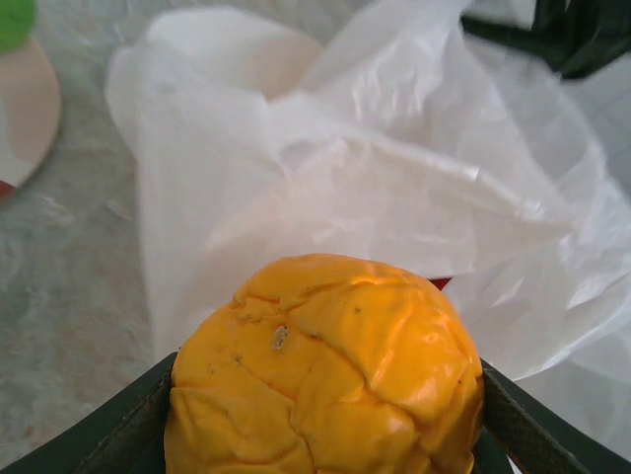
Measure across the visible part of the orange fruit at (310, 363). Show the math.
Actual size ≈ 6.5 cm
Opposite edges: (174, 363), (480, 363)
Apparent size = 480 - 174 = 306 px
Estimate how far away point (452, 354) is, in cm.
7.7
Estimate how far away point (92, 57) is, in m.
0.322
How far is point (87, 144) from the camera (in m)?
0.282
